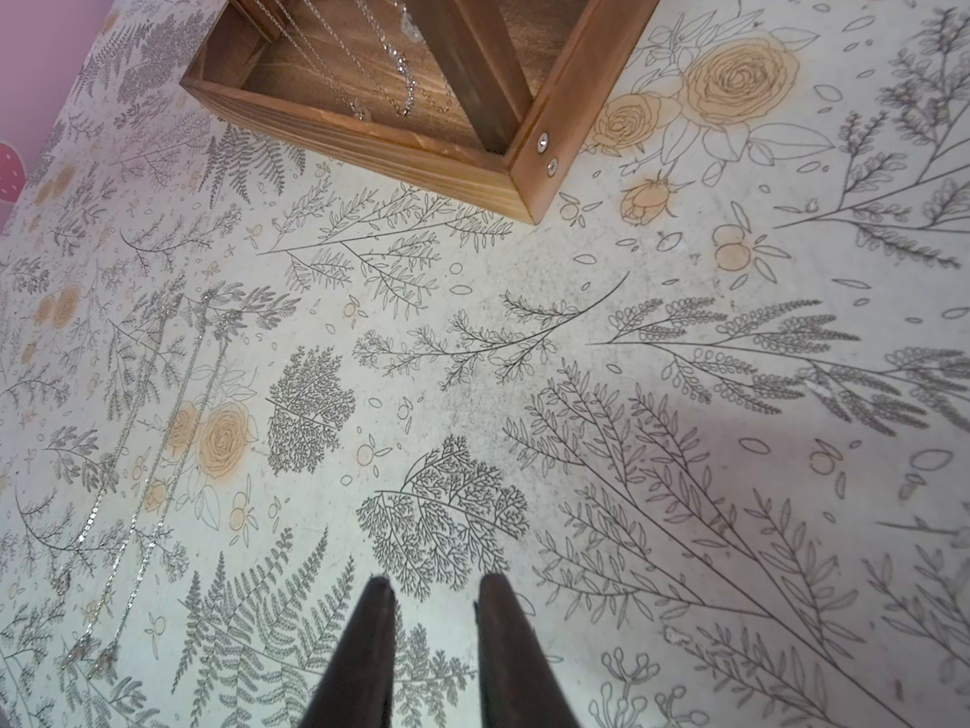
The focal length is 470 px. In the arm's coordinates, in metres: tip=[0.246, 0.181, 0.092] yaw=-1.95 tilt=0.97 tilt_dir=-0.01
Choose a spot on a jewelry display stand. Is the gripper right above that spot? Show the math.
Jewelry display stand: at (474, 83)
Going straight down, the gripper lands at: (546, 588)
Offset right in the picture ≈ 0.007 m, ignoring height (the point only appears left of the landing spot because of the viewpoint)
Offset up in the picture ≈ 0.149 m
Picture right, in the arm's axes = (cos(yaw), sin(yaw)) = (cos(-1.95), sin(-1.95)) = (-0.370, -0.929)
Picture up, in the arm's axes = (-sin(yaw), cos(yaw)) = (0.929, -0.370)
Move = offset right * picture right + offset up * picture up = 0.007 * (-0.370, -0.929) + 0.149 * (0.929, -0.370) = (0.136, -0.062) m
Goal = tip + move = (0.246, 0.181) + (0.136, -0.062) = (0.382, 0.119) m
Distance to move = sqrt(0.136^2 + (-0.062)^2) = 0.149 m
Lined up (within 0.02 m)? 0.149 >= 0.02, so no
